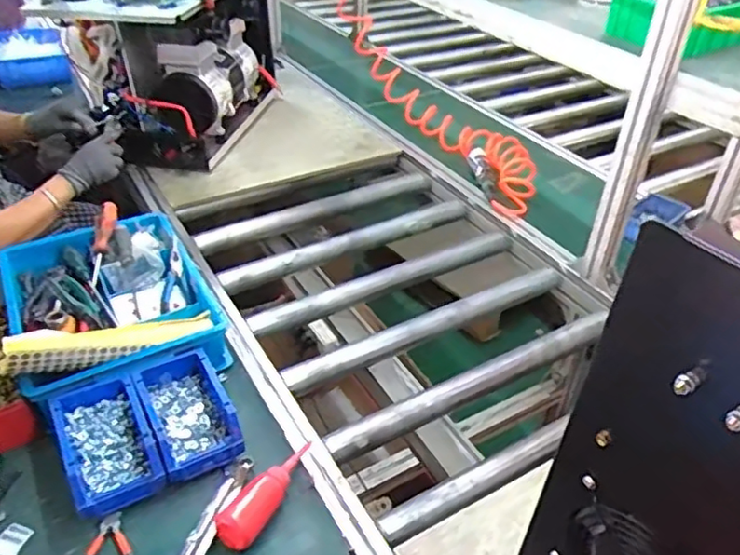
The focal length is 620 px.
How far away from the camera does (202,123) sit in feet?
4.868

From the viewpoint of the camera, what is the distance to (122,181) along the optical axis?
1322mm

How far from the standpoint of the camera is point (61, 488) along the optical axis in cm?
75.5

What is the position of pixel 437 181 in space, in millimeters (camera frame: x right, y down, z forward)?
(168, -240, 1553)

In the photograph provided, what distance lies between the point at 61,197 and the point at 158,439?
0.685 meters

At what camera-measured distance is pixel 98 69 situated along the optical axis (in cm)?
141.6

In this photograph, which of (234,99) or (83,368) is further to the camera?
(234,99)

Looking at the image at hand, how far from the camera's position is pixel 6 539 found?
0.715 m

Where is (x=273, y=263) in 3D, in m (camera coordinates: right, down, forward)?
(-0.188, -0.028, 1.216)

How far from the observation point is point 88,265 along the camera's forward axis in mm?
1038

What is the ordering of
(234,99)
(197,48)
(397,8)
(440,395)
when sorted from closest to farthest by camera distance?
(440,395) → (197,48) → (234,99) → (397,8)

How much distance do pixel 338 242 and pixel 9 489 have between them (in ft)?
2.352

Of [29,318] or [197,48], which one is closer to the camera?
[29,318]

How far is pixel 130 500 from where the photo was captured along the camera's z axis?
74.1cm

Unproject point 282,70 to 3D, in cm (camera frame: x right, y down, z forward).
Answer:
(-27.7, -66.0, 198.6)

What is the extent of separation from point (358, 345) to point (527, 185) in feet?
1.991

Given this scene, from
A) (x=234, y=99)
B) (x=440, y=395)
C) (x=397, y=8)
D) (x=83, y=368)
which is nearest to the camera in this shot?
(x=83, y=368)

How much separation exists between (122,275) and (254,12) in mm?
857

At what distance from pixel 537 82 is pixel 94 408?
1.967 m

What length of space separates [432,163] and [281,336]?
0.612m

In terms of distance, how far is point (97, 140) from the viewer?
1.314 metres

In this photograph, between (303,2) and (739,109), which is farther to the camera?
(303,2)

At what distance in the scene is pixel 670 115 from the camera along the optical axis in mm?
1904
